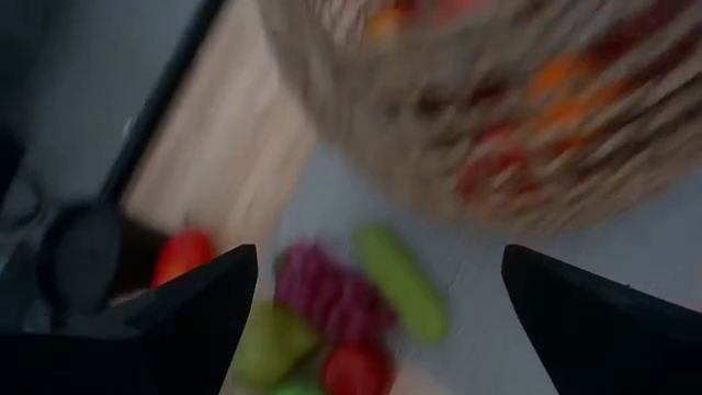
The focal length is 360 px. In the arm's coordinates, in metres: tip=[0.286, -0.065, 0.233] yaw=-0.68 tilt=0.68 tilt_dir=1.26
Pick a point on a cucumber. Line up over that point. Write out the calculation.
Cucumber: pixel (393, 273)
Where the gripper would land: (438, 289)
Offset right in the picture ≈ -0.038 m
Offset up in the picture ≈ 0.013 m
Picture right, in the arm's axes = (cos(yaw), sin(yaw)) = (cos(-0.68), sin(-0.68)) = (0.778, -0.629)
Picture up, in the arm's axes = (-sin(yaw), cos(yaw)) = (0.629, 0.778)
Move = offset right · picture right + offset up · picture up = -0.038 · (0.778, -0.629) + 0.013 · (0.629, 0.778) = (-0.021, 0.034) m
Goal = tip + move = (0.286, -0.065) + (-0.021, 0.034) = (0.265, -0.031) m
Distance to move = √((-0.021)² + 0.034²) = 0.040 m
Lined up before moving (within 0.02 m)? 0.040 ≥ 0.02, so no
